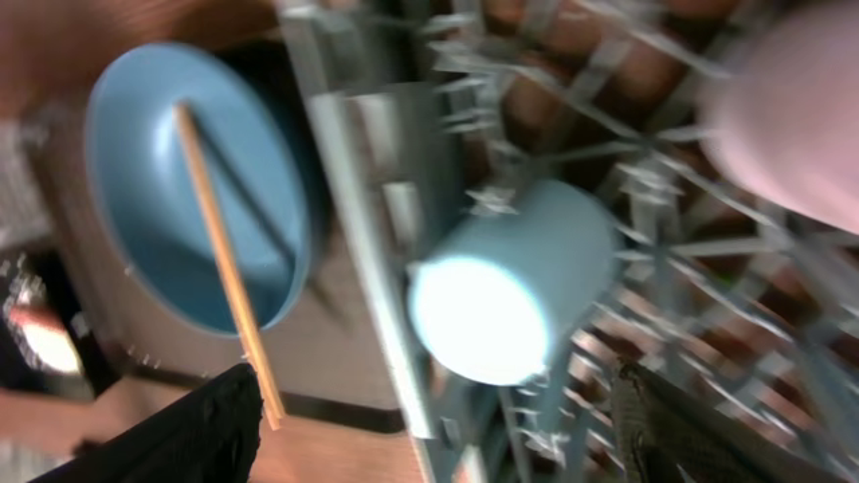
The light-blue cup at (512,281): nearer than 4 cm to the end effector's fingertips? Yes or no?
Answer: no
